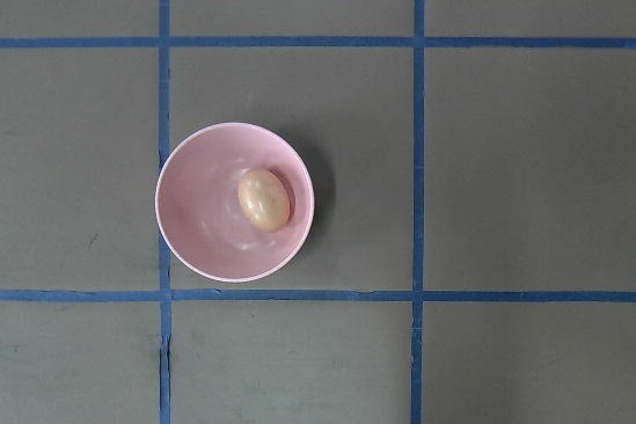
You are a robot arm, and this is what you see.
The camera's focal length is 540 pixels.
From the image, the width of the egg is estimated at 4.3cm.
